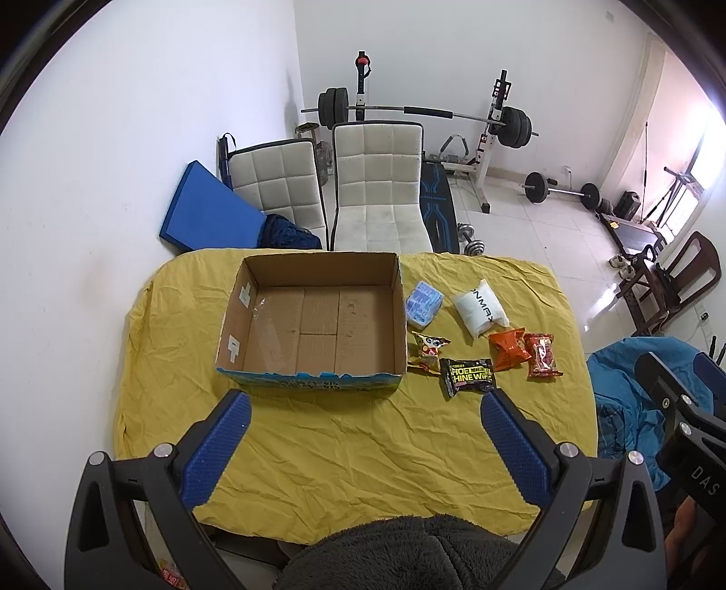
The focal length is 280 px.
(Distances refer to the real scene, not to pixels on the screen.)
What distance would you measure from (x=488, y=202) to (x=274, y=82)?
62.95 inches

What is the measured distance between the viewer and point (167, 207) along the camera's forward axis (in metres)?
0.62

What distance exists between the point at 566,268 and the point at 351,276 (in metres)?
1.58

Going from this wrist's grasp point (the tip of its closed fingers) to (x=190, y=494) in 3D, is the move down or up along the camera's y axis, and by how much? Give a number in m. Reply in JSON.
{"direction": "down", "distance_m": 0.025}

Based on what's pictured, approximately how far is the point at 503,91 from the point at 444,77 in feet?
1.30

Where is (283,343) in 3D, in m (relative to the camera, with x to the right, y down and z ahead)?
(-0.157, 0.067, 0.526)

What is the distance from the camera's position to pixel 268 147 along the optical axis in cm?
80.7

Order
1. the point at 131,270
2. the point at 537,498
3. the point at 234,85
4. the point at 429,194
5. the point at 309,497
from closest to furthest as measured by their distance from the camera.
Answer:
the point at 537,498
the point at 309,497
the point at 131,270
the point at 234,85
the point at 429,194

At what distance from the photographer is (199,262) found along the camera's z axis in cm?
64.2

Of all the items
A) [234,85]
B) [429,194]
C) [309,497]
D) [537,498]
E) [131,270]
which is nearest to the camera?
[537,498]

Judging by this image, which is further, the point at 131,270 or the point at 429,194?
the point at 429,194

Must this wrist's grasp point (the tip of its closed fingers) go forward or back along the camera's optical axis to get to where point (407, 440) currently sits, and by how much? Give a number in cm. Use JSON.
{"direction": "forward", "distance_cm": 29.6}

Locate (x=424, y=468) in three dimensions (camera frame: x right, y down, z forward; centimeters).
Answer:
(9.9, 26.1, 39.9)

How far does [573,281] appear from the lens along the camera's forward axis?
138.2 centimetres

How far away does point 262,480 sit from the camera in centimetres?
38.4

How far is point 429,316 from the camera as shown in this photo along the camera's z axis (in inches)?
20.99

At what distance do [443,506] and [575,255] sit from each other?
6.197 ft

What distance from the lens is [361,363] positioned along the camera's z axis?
508 mm

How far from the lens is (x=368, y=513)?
36.0 centimetres

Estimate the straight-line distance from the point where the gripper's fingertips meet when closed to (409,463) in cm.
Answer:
35.8

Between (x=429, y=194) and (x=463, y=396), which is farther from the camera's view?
(x=429, y=194)

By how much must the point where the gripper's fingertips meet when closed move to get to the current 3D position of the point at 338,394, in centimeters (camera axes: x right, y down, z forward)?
(-4.5, 11.3, 34.0)

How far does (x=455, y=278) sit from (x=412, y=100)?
1464 millimetres

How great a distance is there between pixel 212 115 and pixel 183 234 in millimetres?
545

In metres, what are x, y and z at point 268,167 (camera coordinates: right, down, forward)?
(-0.342, -0.508, 0.869)

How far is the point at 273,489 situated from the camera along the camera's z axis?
1.238ft
